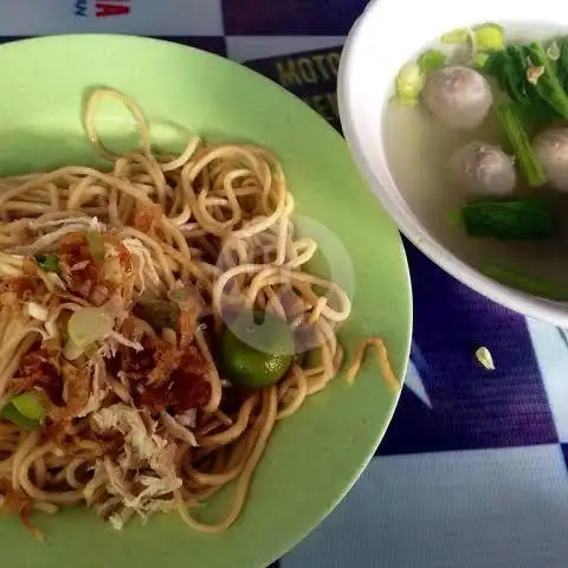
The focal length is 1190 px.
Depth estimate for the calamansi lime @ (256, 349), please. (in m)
The distance between the lens and the calamansi lime @ (256, 349) is 0.445 meters.
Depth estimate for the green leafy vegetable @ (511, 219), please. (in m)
The distance between the lens and the green leafy vegetable @ (511, 219) is 0.476 meters.
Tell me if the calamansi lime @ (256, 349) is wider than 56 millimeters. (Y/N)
N
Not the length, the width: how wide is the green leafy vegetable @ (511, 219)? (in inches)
The green leafy vegetable @ (511, 219) measures 0.7 inches across.
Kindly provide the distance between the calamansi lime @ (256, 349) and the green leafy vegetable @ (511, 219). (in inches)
The calamansi lime @ (256, 349) and the green leafy vegetable @ (511, 219) are 4.6 inches apart.
